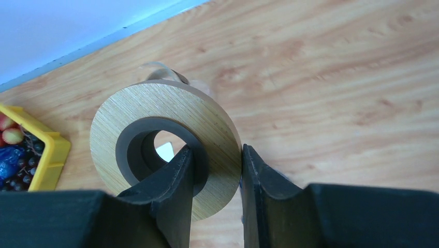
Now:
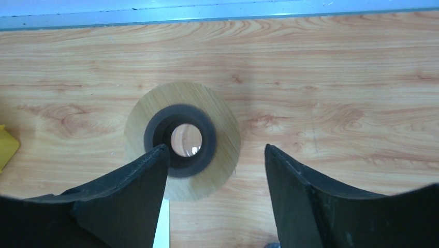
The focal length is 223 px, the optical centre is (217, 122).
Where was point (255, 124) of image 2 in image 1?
[222, 78]
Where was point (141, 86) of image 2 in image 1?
[139, 78]
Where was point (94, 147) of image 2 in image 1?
hidden
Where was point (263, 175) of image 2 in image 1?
[238, 116]
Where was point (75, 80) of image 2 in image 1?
[96, 88]
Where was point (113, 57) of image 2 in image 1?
[117, 64]
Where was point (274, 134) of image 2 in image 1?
[238, 81]
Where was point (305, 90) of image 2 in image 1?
[253, 40]
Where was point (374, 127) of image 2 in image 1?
[314, 50]
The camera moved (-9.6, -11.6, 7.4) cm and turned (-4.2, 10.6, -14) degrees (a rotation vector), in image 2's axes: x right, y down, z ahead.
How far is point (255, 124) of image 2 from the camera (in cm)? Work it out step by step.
In image 1: (222, 78)
Lens distortion: small
Corrected for the turn = (222, 78) rotated by (4.2, -10.6, 14) degrees = (193, 58)
Shift in y = 58 − 124 = -66 px
Pixels from centre = 58 − 122 = -64 px
Depth = (focal length × move down − pixels from centre × move ahead) ÷ shift = (223 × (-11.6) − (-64) × 7.4) ÷ (-66) = (-2586.8 − (-473.6)) ÷ (-66) = -2113.2 ÷ (-66) = 32.0 cm
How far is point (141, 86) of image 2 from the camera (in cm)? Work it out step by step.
In image 1: (139, 78)
Lens distortion: small
Corrected for the turn = (139, 78) rotated by (4.2, -10.6, 14) degrees = (104, 31)
Shift in y = 31 − 86 = -55 px
Pixels from centre = 31 − 122 = -91 px
Depth = (focal length × move down − pixels from centre × move ahead) ÷ shift = (223 × (-11.6) − (-91) × 7.4) ÷ (-55) = (-2586.8 − (-673.4)) ÷ (-55) = -1913.4 ÷ (-55) = 34.8 cm
